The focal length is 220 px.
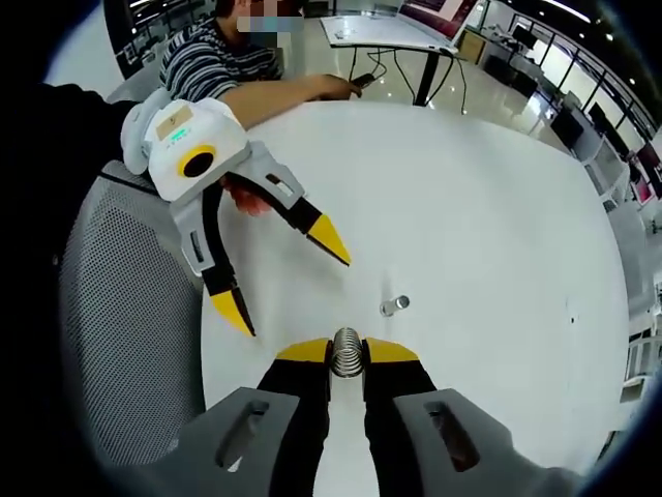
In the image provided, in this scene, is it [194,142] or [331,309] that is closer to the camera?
[194,142]

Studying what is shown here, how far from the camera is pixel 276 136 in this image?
13.31 inches

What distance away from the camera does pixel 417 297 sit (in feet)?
0.760

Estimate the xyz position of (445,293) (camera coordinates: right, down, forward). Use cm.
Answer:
(12.6, 5.8, 23.4)

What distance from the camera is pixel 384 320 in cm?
22.2

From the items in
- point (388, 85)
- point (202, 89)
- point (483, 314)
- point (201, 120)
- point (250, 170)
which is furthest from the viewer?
point (388, 85)

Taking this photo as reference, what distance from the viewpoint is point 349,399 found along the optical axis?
18.6 centimetres

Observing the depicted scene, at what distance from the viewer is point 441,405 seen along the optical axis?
4.8cm

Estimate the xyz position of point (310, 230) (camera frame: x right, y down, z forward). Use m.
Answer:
(-0.022, -0.012, 0.174)

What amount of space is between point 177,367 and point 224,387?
70 mm

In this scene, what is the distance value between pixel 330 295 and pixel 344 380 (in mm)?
94

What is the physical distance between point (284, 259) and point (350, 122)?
27.4cm

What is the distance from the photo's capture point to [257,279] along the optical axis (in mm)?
238

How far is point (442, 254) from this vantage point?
0.254 m

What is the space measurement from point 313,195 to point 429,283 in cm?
18.4

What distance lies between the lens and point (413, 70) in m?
1.382

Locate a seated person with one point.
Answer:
[222, 67]

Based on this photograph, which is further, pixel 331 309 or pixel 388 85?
pixel 388 85

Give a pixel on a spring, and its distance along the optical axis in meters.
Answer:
(349, 352), 0.100 meters
